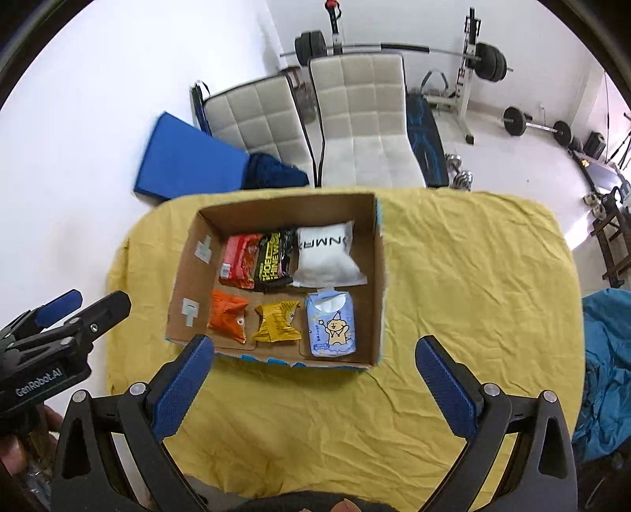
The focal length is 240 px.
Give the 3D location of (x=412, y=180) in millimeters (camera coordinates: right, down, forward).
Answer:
(378, -327, 835)

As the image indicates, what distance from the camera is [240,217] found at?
438 millimetres

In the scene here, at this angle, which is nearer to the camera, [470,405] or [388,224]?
[470,405]

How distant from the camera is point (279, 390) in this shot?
1.210ft

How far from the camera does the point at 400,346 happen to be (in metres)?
0.361

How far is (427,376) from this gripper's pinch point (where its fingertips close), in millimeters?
63

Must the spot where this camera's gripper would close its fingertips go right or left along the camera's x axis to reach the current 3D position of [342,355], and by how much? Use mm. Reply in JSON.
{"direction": "right", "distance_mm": 42}

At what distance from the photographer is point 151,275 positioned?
49.8 centimetres

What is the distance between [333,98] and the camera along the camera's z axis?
2.734 ft

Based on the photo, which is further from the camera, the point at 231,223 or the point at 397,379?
the point at 231,223

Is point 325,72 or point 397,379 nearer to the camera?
point 397,379

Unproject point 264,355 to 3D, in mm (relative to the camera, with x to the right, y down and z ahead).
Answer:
(-85, 152, 396)

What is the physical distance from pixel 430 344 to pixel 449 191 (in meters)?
0.474

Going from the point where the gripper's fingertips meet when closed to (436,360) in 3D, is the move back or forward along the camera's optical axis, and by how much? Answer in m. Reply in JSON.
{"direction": "back", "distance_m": 0.040}

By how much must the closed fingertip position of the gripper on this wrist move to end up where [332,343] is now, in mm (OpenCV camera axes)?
(27, 76, 216)

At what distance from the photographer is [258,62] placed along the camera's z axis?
1091 mm

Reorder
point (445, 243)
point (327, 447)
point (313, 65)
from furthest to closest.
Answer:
point (313, 65) > point (445, 243) > point (327, 447)

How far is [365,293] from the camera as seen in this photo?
1.246 ft

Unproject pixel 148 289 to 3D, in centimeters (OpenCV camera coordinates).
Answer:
(-39.4, 5.5, 48.7)

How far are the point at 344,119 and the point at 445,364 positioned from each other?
3.555 ft

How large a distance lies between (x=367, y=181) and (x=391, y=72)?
483 mm

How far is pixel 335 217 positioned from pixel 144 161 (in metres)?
0.595

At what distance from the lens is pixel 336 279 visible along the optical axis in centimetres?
37.7

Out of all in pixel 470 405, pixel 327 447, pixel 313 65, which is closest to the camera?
pixel 470 405

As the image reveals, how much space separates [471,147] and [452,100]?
49.6 centimetres

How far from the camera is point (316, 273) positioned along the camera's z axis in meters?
0.382

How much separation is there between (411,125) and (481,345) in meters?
1.472
